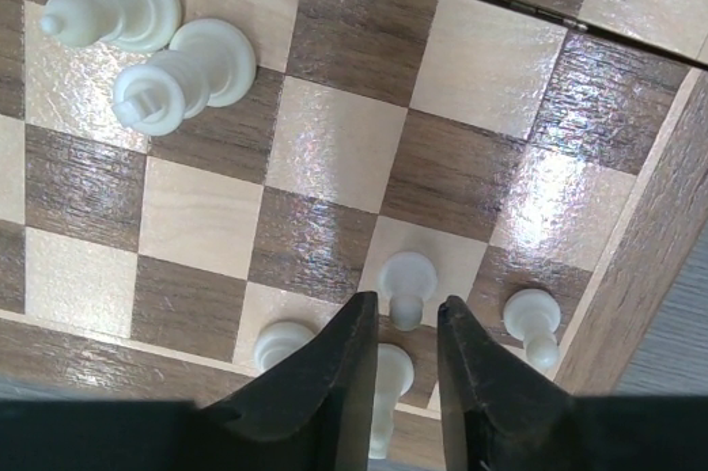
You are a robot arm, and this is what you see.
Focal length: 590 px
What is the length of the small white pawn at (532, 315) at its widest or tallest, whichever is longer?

My estimate is 0.021 m.

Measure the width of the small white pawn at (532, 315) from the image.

I'd say 0.014 m.

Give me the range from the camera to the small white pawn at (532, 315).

Depth: 0.159 m.

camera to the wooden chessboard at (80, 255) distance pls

It's roughly 0.162 m from the lens.

